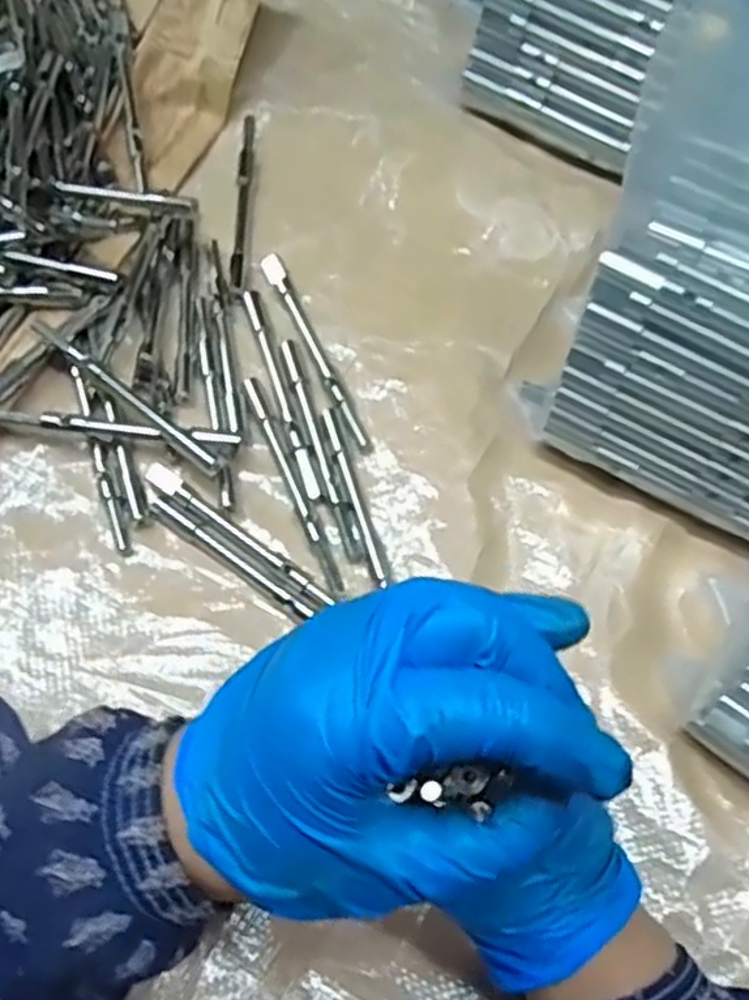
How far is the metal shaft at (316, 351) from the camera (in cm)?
39.8
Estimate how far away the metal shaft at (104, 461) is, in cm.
37.8
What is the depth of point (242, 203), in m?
0.42
